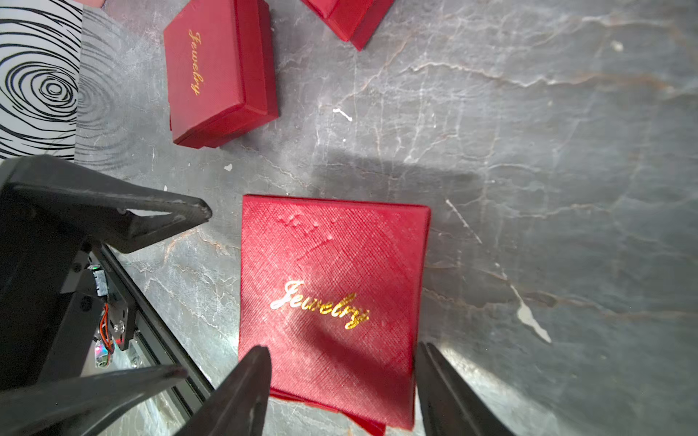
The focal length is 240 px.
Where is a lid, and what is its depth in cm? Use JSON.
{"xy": [332, 264], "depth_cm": 10.0}
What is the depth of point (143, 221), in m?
0.154
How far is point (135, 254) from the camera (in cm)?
31.9
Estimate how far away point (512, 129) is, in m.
0.104
